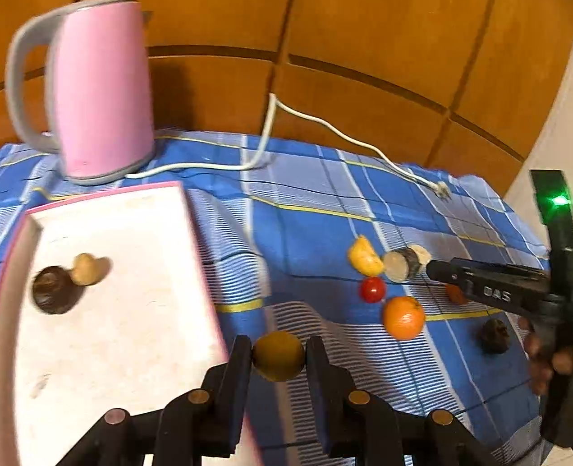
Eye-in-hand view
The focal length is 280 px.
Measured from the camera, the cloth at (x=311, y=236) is 30.1 centimetres away.
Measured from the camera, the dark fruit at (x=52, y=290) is 15.1 centimetres away.
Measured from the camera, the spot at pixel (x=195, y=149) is 39.0 centimetres away.
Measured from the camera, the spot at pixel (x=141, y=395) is 13.8 centimetres away.
